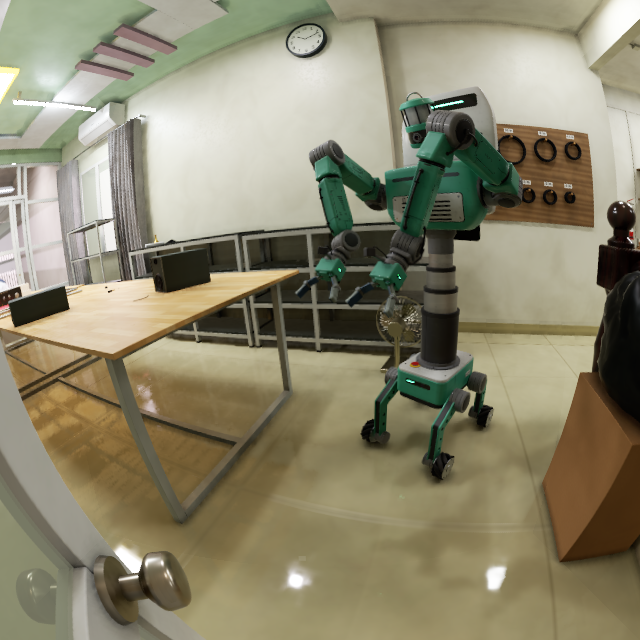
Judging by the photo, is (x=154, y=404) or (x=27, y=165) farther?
(x=27, y=165)

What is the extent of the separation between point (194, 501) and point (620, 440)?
56.17 inches

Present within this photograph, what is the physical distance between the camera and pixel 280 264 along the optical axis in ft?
8.258

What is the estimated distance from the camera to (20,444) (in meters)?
0.121

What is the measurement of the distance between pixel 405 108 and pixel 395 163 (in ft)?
5.397

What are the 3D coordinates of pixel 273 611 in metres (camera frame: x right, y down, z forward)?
(-0.136, 0.850, 0.632)

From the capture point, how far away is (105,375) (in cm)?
227.7

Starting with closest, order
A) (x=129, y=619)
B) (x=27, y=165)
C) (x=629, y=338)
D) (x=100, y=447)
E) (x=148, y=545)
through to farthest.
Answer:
(x=129, y=619), (x=629, y=338), (x=148, y=545), (x=100, y=447), (x=27, y=165)

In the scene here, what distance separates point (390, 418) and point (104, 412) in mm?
1832

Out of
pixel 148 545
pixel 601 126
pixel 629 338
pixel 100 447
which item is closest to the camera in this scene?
pixel 629 338

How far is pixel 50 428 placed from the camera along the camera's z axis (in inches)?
58.00

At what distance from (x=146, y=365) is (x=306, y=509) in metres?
2.068

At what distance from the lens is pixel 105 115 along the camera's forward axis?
2.725 meters

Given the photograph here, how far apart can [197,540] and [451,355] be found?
1.222m

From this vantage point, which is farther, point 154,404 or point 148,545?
point 154,404

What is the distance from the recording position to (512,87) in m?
1.811

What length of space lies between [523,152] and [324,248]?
2326 millimetres

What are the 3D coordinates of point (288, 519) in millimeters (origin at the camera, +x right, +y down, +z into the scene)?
(-116, 736, 998)

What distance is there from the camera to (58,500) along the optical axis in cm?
14.1

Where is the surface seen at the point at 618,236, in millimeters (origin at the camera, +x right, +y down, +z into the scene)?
(1116, -312, 770)

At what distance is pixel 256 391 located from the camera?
1.967m

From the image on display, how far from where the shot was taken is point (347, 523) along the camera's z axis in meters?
0.963

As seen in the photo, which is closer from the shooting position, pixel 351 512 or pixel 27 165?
pixel 351 512
